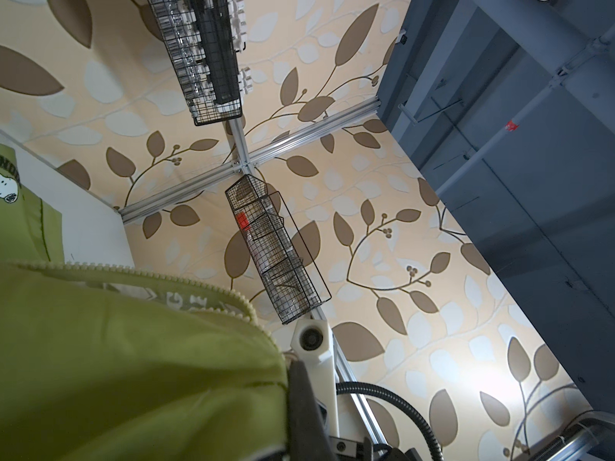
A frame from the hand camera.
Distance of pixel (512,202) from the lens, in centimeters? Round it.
284 centimeters
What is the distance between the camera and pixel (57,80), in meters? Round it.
0.42 meters
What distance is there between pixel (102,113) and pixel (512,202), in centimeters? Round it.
344 centimeters
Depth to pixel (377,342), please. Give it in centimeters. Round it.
72 centimeters
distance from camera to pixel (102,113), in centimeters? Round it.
50 centimeters
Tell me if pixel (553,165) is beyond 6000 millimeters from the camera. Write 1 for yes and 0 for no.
0
